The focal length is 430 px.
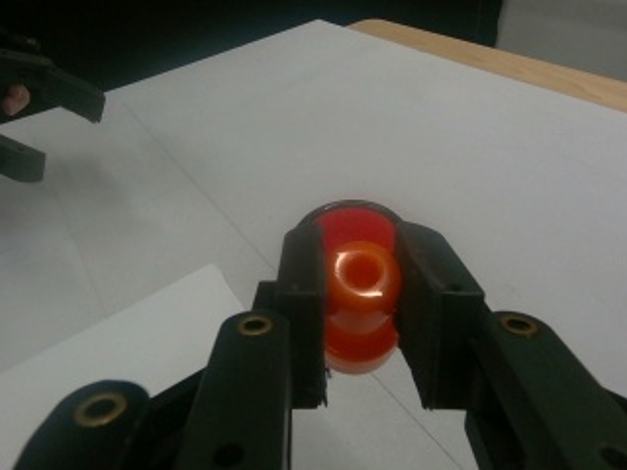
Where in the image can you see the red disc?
(353, 220)

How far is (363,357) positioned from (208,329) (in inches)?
5.80

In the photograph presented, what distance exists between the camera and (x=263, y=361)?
61 mm

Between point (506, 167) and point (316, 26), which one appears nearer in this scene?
point (506, 167)

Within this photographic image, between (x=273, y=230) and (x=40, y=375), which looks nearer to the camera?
(x=40, y=375)

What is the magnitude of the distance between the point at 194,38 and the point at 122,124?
282mm

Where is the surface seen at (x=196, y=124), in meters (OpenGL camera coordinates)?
(-0.109, 0.104, -0.402)

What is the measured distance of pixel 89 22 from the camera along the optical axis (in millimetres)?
539

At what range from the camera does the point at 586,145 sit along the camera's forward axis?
303 mm

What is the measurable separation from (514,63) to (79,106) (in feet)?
1.420

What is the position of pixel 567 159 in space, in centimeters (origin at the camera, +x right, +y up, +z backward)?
(17.8, 5.3, -29.4)

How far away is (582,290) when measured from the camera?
212mm

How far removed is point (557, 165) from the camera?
29.0 cm

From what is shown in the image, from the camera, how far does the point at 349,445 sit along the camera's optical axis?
0.566ft

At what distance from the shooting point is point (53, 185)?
0.354 metres

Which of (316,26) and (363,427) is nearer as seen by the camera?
(363,427)

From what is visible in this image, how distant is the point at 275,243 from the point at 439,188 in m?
0.117

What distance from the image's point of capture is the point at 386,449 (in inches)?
6.67
